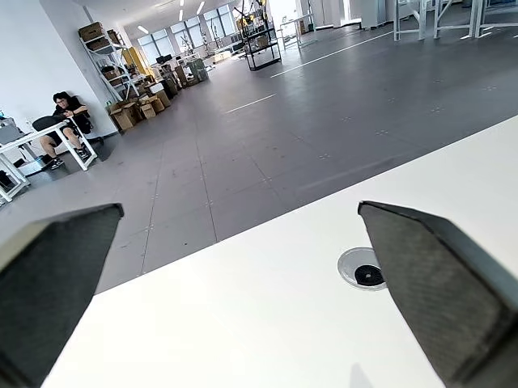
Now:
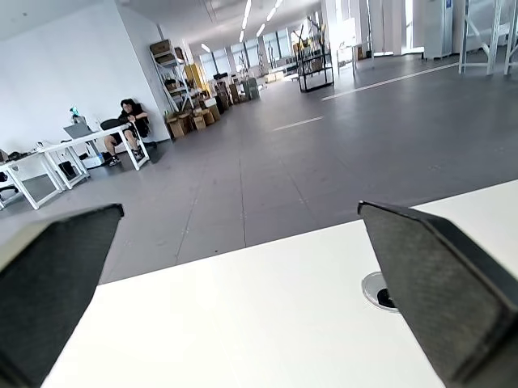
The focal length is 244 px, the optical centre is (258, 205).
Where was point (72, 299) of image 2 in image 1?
on the gripper
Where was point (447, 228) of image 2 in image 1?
on the gripper
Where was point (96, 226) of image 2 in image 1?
on the gripper
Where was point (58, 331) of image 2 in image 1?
on the gripper
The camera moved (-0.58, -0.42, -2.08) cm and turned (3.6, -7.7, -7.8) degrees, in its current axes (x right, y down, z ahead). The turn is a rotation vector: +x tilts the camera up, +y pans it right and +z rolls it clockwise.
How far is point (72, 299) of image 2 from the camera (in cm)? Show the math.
Same point in image 1: it moves with the camera, so can't triangulate
Depth ≈ 7.1 cm
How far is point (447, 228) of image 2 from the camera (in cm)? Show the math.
Same point in image 1: it moves with the camera, so can't triangulate
Depth ≈ 5.9 cm
